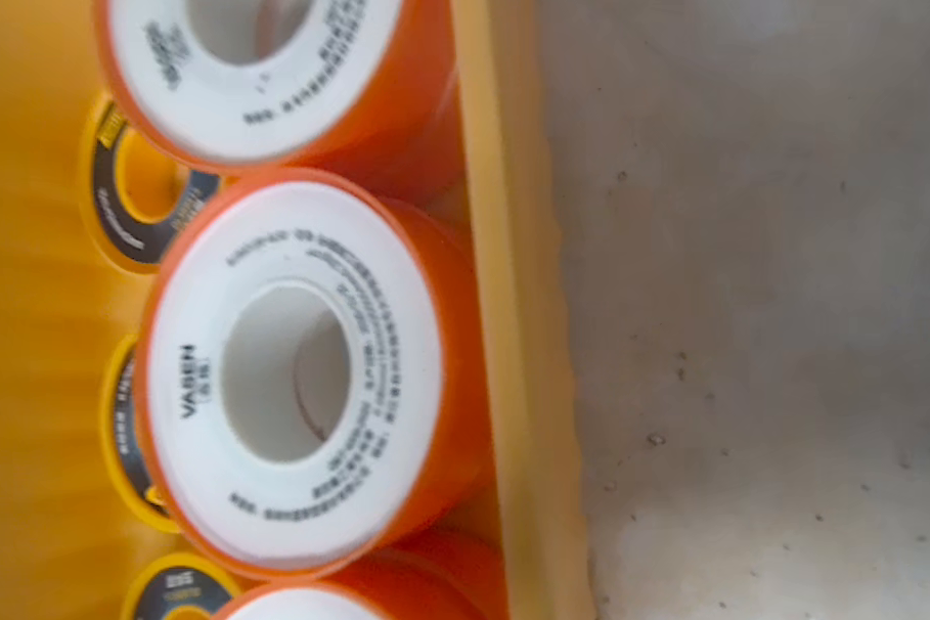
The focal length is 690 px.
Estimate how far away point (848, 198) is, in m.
0.139
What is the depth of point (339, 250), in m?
0.124
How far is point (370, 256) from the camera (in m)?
0.121
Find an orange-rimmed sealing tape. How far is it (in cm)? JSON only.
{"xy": [240, 381], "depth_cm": 13.5}
